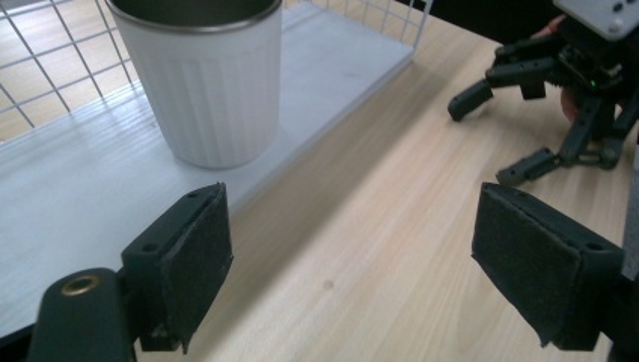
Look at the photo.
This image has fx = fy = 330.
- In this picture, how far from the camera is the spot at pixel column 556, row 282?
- 0.067m
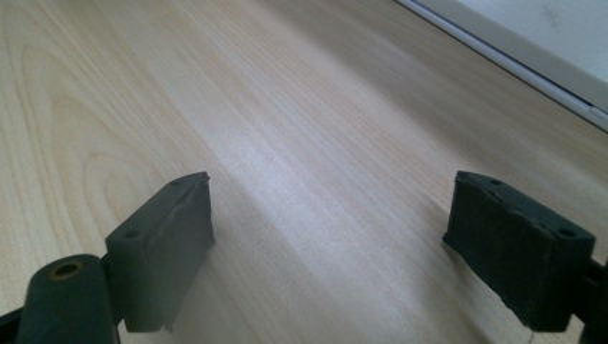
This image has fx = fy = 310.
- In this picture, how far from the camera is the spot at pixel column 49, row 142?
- 0.121m
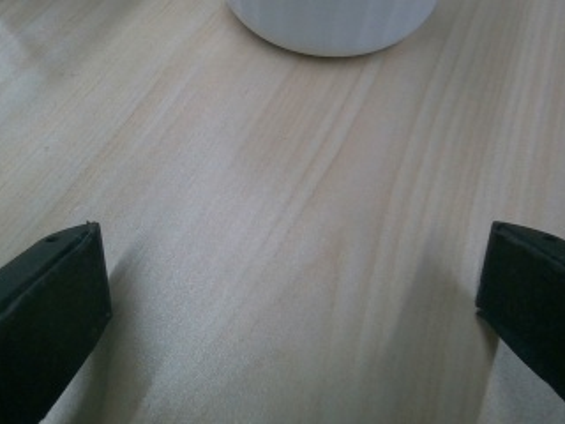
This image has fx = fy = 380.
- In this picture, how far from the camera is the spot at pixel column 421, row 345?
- 0.097m
